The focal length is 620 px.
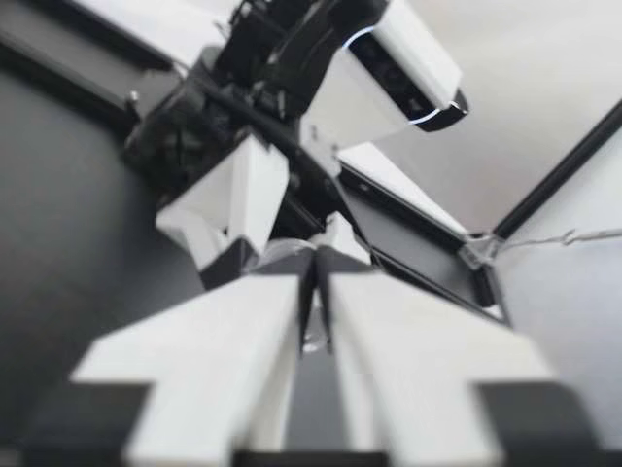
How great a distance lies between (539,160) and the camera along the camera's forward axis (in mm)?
769

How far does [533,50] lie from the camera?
74.2 cm

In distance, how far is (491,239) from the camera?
0.756m

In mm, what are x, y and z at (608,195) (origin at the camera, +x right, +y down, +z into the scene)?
(323, -51, 664)

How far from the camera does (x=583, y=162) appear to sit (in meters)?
0.695

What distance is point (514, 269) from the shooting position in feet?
2.421

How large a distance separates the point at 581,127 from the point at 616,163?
87mm

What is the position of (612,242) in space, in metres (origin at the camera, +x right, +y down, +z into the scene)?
(0.317, 0.000, 0.643)

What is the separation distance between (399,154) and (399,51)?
584 mm

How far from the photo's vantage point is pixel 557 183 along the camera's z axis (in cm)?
71.6

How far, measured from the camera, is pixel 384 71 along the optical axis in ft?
0.915

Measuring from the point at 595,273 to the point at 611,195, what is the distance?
0.088 metres

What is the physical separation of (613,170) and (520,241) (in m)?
0.133

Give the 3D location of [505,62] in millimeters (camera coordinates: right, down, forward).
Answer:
(242, -221, 758)

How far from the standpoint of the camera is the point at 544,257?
0.706 m

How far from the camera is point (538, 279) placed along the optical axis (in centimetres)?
70.4
